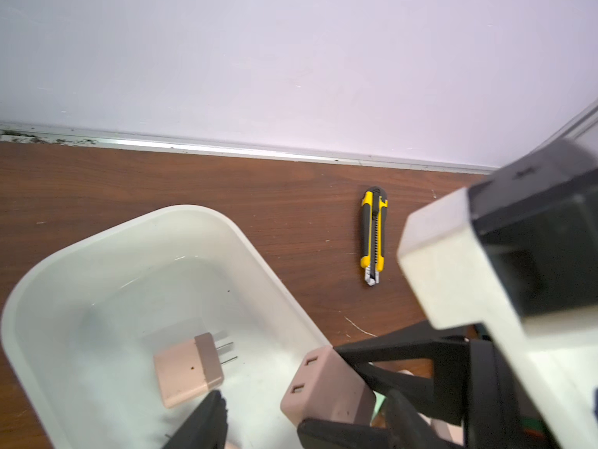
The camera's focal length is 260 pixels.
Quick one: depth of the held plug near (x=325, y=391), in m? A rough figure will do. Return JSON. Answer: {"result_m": 0.13}
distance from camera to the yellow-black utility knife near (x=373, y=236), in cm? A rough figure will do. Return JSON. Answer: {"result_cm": 37}
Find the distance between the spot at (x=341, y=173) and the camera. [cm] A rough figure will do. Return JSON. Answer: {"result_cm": 45}
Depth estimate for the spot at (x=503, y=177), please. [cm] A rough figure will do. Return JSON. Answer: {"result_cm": 7}
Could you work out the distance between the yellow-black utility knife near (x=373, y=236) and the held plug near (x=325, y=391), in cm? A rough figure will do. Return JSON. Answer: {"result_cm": 26}
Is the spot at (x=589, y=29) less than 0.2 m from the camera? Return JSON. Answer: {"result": false}
